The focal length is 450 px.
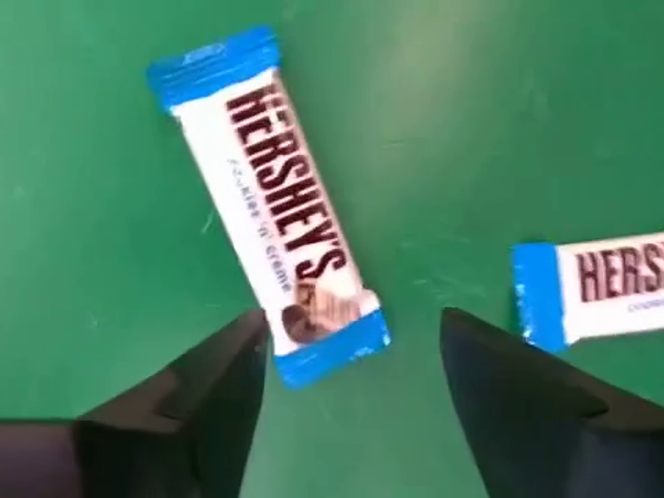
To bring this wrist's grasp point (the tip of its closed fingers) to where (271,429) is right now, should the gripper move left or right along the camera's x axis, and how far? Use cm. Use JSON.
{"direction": "left", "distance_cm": 2.6}

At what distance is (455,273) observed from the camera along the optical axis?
0.137 m

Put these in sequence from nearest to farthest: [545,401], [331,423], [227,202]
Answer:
[545,401], [227,202], [331,423]

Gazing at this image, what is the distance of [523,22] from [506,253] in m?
0.066

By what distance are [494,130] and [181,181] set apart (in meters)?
0.091

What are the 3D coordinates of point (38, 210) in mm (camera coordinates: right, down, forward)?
(-83, -11, 124)

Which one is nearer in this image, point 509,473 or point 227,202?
point 509,473

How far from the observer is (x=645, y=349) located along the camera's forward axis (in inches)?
5.76

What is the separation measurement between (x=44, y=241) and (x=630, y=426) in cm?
14.0

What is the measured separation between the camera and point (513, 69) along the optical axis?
130mm

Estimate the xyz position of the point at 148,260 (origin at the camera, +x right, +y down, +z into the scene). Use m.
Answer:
(-0.053, 0.003, 0.129)

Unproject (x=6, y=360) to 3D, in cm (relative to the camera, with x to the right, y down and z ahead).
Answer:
(-9.7, 3.3, 12.9)

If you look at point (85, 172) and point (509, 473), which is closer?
point (509, 473)

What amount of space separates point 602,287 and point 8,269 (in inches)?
6.89

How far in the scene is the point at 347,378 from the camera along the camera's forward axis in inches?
5.48

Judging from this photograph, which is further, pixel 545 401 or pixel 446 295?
pixel 446 295

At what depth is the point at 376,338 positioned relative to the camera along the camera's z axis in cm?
13.3

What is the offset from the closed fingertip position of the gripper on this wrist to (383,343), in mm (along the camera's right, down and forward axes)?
(9, 9, 26)

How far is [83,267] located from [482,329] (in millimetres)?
109

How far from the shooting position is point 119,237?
5.00 inches

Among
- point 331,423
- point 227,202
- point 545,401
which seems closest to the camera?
point 545,401

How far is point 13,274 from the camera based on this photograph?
0.413 feet

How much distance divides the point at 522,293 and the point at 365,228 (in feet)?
0.170

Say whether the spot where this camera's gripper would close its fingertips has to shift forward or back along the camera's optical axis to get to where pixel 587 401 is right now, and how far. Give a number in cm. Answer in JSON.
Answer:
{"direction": "back", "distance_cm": 4.6}

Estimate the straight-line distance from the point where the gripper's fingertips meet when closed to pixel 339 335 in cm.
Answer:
2.2

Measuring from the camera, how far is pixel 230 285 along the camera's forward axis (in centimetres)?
13.2

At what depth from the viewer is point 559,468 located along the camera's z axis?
64 mm
